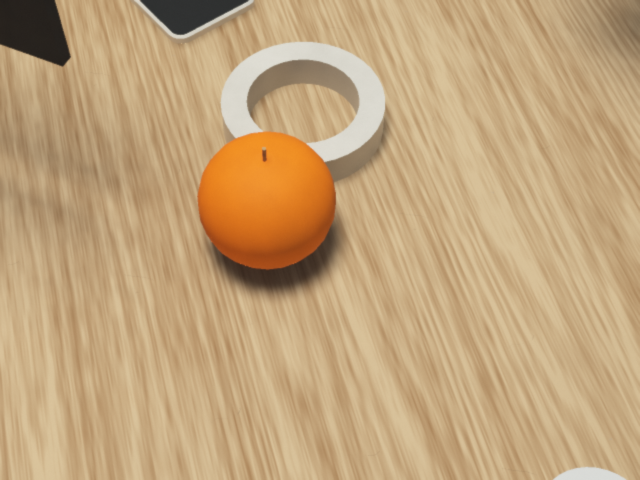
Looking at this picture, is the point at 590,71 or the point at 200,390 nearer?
the point at 200,390

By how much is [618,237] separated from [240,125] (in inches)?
10.04

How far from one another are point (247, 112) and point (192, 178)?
0.057 m

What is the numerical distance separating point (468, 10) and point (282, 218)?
0.284 m

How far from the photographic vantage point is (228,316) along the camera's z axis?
583mm

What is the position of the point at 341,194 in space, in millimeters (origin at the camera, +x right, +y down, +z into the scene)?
(14, -30, 636)

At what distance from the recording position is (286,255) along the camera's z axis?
1.847ft

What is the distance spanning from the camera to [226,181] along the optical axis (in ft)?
1.811

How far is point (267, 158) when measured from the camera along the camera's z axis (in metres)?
0.554

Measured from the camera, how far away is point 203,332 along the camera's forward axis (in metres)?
0.577

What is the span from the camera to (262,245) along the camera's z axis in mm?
554

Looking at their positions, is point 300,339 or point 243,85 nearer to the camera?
point 300,339

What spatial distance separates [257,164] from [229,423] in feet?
0.483

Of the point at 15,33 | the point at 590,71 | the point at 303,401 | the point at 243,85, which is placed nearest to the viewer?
the point at 15,33

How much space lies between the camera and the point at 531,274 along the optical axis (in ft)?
1.976

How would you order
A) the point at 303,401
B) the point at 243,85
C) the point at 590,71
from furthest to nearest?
the point at 590,71
the point at 243,85
the point at 303,401

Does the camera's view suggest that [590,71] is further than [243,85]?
Yes

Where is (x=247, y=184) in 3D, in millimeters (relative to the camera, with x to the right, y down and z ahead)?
(-41, -31, 547)

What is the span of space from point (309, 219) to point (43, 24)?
0.584ft

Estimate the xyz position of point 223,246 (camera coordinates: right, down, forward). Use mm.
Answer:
(-56, 4, 567)

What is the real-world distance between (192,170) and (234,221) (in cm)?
11.0

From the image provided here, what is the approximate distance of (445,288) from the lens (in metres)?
0.596

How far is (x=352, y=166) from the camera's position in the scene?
0.639 meters
